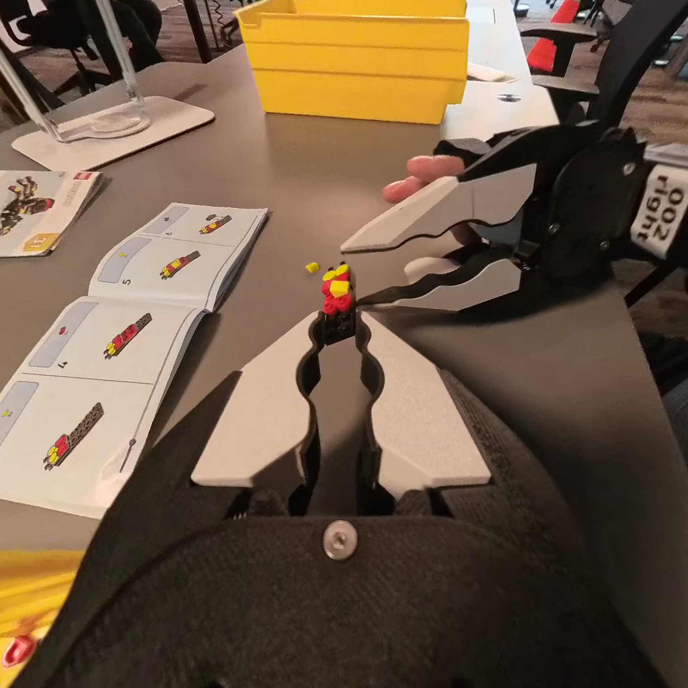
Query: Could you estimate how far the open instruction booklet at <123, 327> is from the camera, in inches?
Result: about 7.7 in
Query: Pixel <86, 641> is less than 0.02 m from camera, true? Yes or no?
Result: no
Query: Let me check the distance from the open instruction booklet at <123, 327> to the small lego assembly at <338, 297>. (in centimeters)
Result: about 15.6 cm
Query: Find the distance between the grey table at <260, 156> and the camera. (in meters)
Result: about 0.361 m
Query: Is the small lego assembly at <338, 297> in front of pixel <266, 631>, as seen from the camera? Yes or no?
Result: no
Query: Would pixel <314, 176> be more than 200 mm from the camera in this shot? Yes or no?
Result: yes
